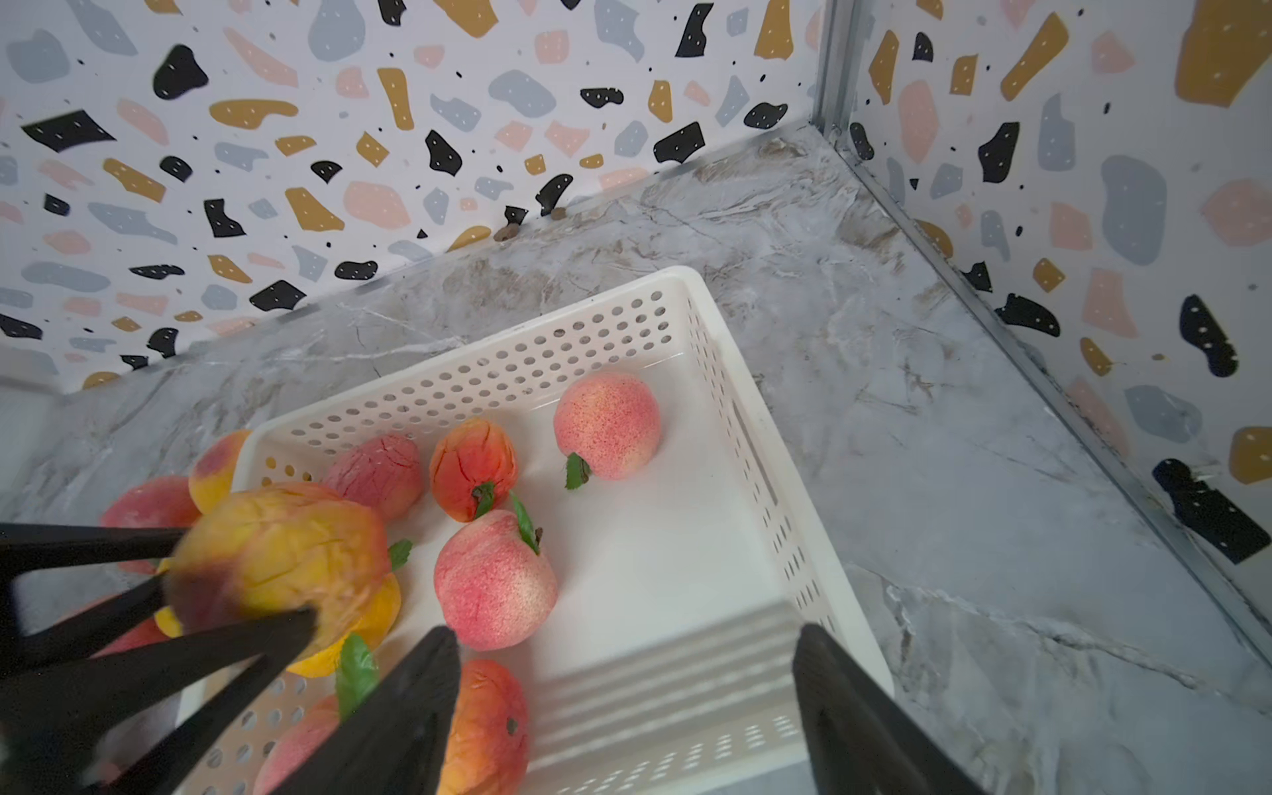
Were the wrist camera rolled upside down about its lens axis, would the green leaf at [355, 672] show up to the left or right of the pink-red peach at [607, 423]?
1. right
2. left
1.
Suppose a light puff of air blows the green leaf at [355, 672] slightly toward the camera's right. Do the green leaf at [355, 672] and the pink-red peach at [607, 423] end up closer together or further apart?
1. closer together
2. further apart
1.
